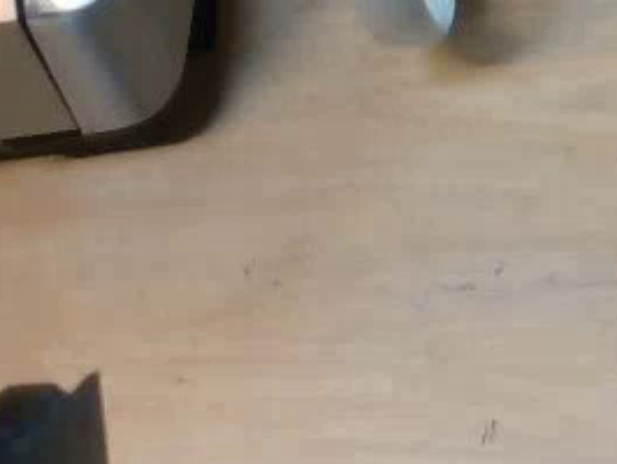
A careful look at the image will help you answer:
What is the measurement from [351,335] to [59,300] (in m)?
0.077

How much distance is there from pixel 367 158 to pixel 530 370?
0.232ft

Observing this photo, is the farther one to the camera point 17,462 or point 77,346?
point 77,346

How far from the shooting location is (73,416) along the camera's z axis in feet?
0.338

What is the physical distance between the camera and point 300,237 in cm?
33.8

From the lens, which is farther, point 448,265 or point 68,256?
point 68,256

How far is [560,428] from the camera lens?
0.293m

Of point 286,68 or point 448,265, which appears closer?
point 448,265

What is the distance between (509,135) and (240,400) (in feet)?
0.283

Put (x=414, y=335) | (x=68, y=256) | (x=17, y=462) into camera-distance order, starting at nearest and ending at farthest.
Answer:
(x=17, y=462) < (x=414, y=335) < (x=68, y=256)

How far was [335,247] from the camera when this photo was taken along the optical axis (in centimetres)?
33.3

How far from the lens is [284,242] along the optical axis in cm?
33.9

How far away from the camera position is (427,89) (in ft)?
1.134

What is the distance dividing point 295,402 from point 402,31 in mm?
86

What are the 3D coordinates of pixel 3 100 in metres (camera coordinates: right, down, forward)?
(-0.072, -0.032, 0.351)

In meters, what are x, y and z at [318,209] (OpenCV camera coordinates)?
(0.002, -0.005, 0.340)

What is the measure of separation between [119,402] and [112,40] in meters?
0.083

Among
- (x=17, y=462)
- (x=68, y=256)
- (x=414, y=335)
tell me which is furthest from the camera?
(x=68, y=256)

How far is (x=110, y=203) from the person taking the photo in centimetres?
36.3

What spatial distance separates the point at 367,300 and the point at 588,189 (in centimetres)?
5.6

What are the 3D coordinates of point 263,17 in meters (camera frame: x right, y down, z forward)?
(-0.012, -0.057, 0.375)

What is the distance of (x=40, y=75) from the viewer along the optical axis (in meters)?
0.341

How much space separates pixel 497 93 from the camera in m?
0.337
